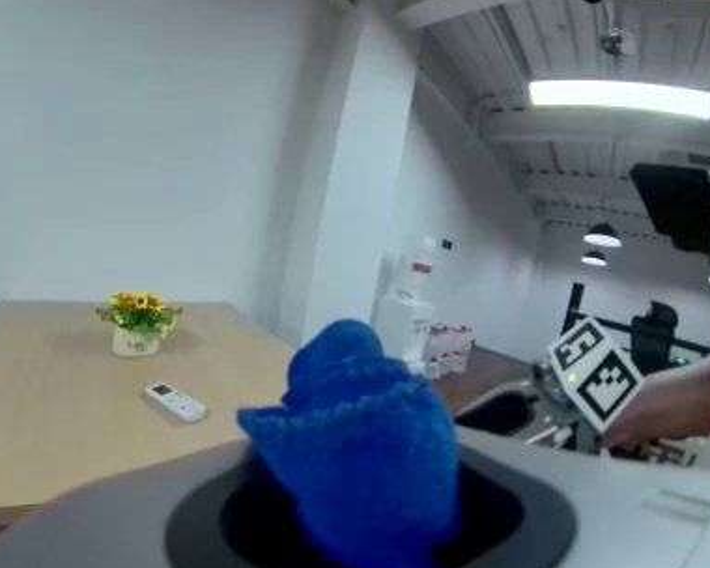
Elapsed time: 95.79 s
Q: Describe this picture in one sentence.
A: A bunched-up cloth is held in front of the camera in a white-walled room, with a table carrying a small pot of flowers and a remote control on the left, and a person's arm near a device with black-and-white markers on the right.
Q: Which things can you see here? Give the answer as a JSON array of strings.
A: ["cloth", "table", "potted flowers", "remote control", "water dispenser", "packs of bottles", "black-and-white markers", "arm", "ceiling light", "hanging lamps"]
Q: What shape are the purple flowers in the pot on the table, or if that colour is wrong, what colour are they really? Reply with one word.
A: Yellow
Q: Which has more distance from the camera: the blue cloth seen at (x=359, y=456) or the point at (x=318, y=159)?
A: The point at (x=318, y=159).
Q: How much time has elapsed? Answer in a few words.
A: 95.79 seconds
Q: In this image, is the point at (x=109, y=129) over 60 in away from the camera? Write 1 for yes and 0 for no.
A: 0
